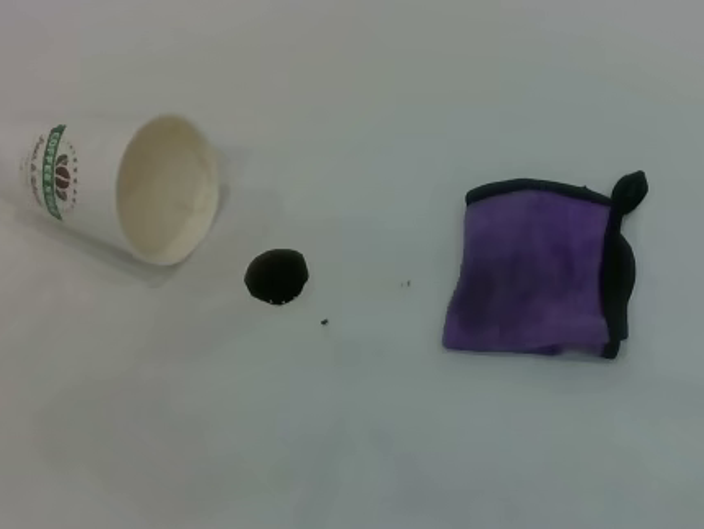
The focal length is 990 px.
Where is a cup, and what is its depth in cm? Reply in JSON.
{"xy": [131, 187], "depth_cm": 59.4}
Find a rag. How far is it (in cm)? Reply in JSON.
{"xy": [532, 271], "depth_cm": 58.5}
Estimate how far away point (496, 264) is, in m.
0.593
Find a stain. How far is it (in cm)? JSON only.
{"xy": [279, 272], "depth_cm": 61.2}
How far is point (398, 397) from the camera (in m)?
0.561
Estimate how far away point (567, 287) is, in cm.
57.6
